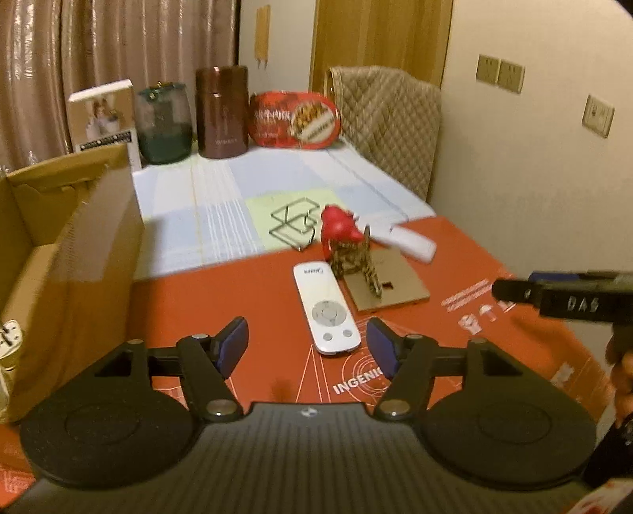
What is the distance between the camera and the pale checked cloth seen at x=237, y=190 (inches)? about 18.4 in
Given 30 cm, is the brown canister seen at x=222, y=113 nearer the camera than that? no
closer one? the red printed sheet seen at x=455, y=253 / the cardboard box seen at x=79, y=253 the cardboard box
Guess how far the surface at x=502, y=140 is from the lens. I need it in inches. about 27.8 in
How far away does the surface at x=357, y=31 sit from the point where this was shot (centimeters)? about 62.0 cm
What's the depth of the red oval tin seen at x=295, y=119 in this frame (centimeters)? about 60.1 cm
